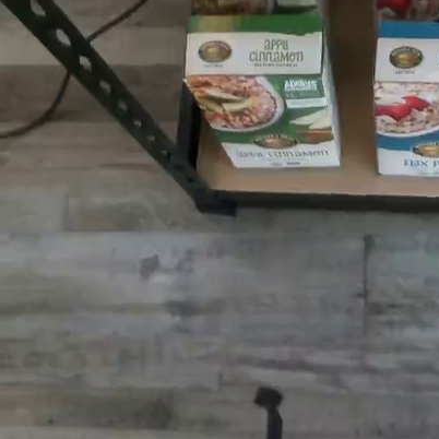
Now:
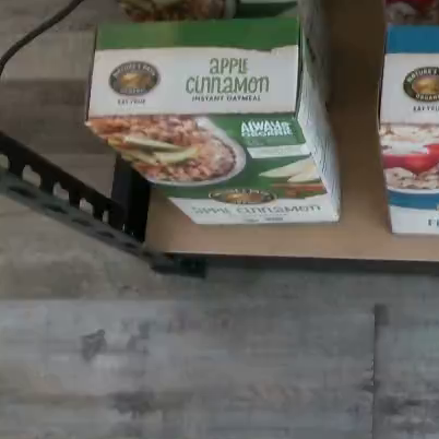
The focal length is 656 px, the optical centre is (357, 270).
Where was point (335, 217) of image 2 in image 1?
[337, 163]
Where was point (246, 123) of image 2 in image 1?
[288, 81]
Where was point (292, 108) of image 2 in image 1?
[318, 71]
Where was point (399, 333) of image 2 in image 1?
[382, 256]
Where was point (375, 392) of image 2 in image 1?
[365, 298]
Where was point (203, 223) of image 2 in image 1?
[242, 167]
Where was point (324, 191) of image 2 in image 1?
[332, 138]
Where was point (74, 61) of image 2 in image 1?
[131, 52]
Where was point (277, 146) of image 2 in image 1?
[306, 99]
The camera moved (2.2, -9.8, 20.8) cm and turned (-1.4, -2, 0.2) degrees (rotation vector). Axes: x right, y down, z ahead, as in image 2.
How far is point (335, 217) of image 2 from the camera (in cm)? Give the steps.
In image 1: (337, 163)
Lens distortion: small
Without the rotation = (337, 163) rotated by (1.4, 2, -0.2) degrees = (359, 147)
Parallax in y = 147 − 217 = -70 px
Pixels from centre = 147 − 270 = -123 px
Depth = (focal length × move down − pixels from centre × move ahead) / parallax = (656 × (-9.8) − (-123) × 20.8) / (-70) = (-6428.8 − (-2558.4)) / (-70) = -3870.4 / (-70) = 55.3 cm
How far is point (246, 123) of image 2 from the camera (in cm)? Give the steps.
In image 1: (288, 81)
Lens distortion: small
Without the rotation = (288, 81) rotated by (1.4, 2, -0.2) degrees = (310, 64)
Parallax in x = 310 − 246 = 64 px
Pixels from centre = 310 − 357 = -47 px
Depth = (focal length × move right − pixels from centre × move ahead) / parallax = (656 × 2.2 − (-47) × 20.8) / 64 = (1443.2 − (-977.6)) / 64 = 2420.8 / 64 = 37.8 cm
